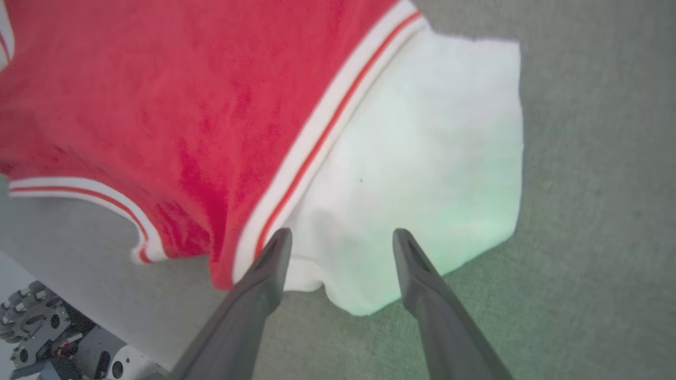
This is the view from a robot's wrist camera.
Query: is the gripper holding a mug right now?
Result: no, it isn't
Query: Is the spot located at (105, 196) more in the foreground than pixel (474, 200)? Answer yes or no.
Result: no
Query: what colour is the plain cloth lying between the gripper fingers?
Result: it's white, with a slight greenish tint in places.
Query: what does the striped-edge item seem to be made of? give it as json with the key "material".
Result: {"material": "fabric"}
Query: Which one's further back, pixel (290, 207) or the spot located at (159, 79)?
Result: the spot located at (159, 79)
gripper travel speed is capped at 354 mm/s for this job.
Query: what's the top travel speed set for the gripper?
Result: the gripper's travel speed is capped at 354 mm/s.
